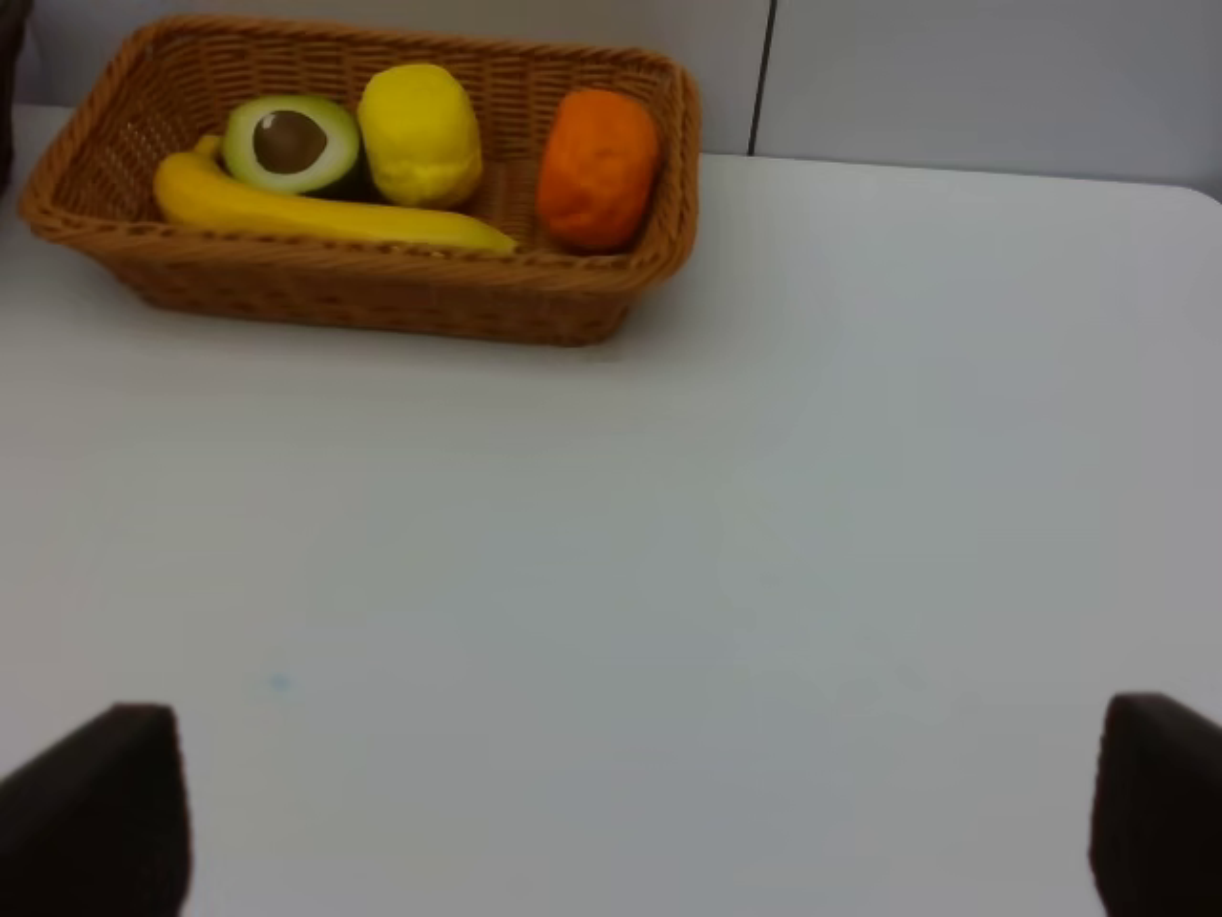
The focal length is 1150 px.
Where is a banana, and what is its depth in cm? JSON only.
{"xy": [197, 195], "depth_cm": 54.2}
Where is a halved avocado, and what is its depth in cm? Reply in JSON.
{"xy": [291, 144], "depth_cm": 55.8}
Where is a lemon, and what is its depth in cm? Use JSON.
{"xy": [417, 115], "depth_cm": 55.1}
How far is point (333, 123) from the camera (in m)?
0.571
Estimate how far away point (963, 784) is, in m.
0.410
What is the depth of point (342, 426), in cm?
51.6
